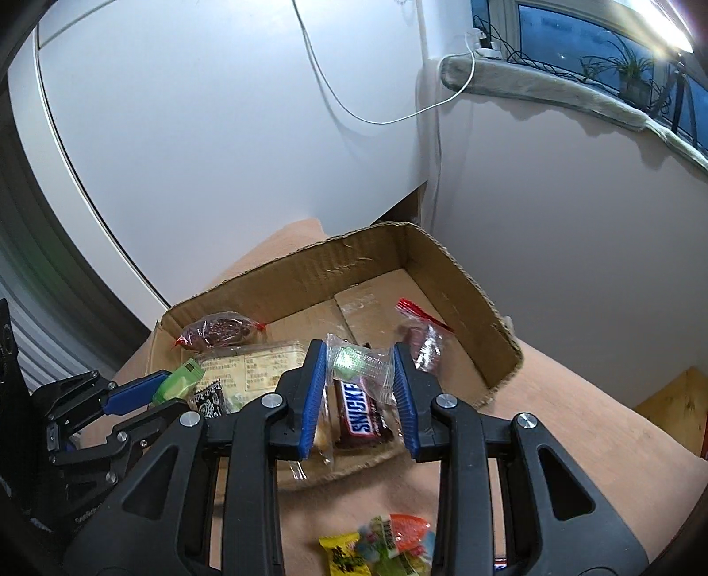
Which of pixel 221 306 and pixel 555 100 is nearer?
pixel 221 306

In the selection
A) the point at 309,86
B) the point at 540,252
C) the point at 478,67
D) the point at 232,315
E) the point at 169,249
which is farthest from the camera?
the point at 540,252

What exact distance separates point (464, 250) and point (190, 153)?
0.681 meters

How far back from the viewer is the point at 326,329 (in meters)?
0.246

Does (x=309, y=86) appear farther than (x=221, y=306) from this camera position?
Yes

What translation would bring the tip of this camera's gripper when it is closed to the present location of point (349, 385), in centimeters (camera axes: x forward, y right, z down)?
(5.4, -0.5, 3.7)

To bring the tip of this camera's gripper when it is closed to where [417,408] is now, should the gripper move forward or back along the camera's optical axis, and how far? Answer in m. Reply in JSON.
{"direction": "back", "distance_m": 0.053}

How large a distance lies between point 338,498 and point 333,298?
18.1 cm

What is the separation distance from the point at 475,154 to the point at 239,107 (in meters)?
0.483

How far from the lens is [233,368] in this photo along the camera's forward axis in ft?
0.599

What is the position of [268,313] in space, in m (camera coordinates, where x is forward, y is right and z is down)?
(0.253, -0.084, 0.031)

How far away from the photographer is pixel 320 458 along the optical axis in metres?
0.163

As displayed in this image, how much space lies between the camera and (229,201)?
309 mm

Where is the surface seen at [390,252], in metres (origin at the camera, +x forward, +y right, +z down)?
(0.262, 0.034, -0.027)

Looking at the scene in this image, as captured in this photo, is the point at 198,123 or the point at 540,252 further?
the point at 540,252

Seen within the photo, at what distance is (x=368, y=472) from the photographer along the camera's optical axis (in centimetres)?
16.2

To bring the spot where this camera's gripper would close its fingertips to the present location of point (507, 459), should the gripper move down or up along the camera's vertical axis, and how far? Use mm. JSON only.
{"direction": "down", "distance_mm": 18}

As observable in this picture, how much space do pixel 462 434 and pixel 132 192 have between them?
330 mm

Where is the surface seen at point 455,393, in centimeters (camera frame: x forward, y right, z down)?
(18.8, 7.7, 8.6)

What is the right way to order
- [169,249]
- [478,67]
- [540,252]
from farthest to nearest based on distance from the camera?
[540,252] → [478,67] → [169,249]

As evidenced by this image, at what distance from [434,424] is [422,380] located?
2.1 cm

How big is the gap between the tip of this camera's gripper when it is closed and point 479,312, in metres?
0.100

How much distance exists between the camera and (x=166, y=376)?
0.449ft

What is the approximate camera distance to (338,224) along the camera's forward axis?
1.597 ft

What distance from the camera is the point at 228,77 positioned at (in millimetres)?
221

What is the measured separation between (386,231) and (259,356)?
0.153 meters

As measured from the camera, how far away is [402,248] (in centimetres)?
26.0
